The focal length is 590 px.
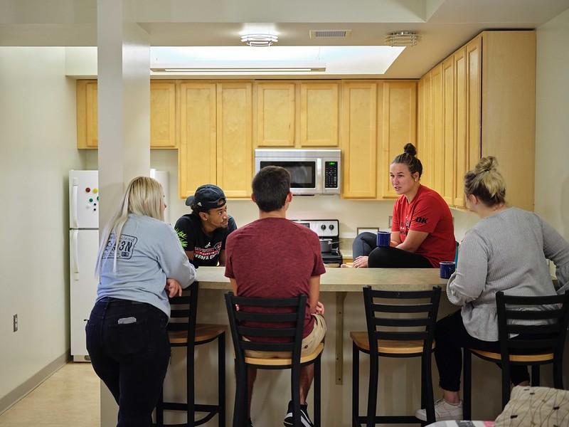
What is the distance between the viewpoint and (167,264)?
258 cm

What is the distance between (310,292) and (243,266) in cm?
32

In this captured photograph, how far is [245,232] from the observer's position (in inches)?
96.1

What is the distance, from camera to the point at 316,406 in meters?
2.69

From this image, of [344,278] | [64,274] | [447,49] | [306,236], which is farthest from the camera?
[64,274]

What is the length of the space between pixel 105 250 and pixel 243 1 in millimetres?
1602

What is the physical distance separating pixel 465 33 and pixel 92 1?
85.0 inches

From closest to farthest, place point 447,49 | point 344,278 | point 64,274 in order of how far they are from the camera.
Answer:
point 344,278 → point 447,49 → point 64,274

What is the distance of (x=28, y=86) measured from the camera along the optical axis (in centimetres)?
430

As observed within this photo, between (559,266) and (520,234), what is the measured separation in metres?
0.35

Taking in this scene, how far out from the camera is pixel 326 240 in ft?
17.5

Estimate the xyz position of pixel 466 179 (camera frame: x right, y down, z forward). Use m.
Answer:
(0.82, -0.15, 2.67)

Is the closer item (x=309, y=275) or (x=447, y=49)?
(x=309, y=275)

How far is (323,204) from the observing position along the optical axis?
5.64m

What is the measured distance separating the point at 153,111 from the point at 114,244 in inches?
116

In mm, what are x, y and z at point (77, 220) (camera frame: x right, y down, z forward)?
(-1687, 61, 4824)

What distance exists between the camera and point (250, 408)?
307cm

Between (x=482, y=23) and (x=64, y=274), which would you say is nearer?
(x=482, y=23)

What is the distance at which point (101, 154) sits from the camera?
3.04m

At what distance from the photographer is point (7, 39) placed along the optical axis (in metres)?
3.69

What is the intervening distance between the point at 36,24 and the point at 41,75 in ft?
4.08

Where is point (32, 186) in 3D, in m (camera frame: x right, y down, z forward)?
(-1.86, -0.20, 4.36)

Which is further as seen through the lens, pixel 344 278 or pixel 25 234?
pixel 25 234
